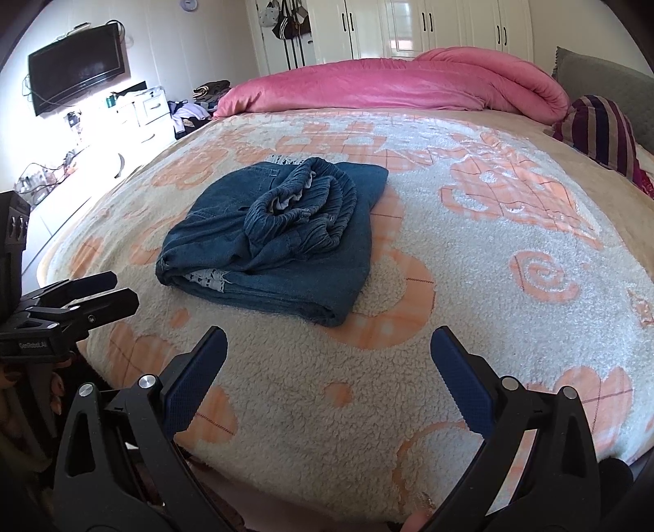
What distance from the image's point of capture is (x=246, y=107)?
34.33 inches

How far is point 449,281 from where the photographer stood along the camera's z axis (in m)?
0.176

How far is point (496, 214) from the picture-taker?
0.753ft

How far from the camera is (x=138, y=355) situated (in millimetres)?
166

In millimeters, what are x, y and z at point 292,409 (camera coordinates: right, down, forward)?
(-20, 88, 129)

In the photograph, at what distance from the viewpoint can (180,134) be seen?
55.87 inches

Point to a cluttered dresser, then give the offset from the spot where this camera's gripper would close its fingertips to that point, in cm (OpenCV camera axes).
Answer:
(135,114), offset (-122.3, -96.7, 91.3)

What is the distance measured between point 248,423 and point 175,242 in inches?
5.82

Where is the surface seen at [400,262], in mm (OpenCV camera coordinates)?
(60, 2, 198)

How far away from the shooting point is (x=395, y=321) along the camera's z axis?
160 millimetres

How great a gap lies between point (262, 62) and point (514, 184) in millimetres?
3749

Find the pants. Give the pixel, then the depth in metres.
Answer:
(278, 237), 0.179 metres

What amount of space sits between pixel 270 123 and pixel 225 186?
0.494 m

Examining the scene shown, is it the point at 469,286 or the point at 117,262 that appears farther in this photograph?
the point at 117,262

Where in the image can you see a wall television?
(75,68)

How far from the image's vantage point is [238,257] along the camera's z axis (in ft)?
0.567

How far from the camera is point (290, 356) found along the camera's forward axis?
0.502 feet

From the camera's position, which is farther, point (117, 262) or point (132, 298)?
point (117, 262)

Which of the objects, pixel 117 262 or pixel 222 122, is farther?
pixel 222 122

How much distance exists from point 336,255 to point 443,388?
0.396ft
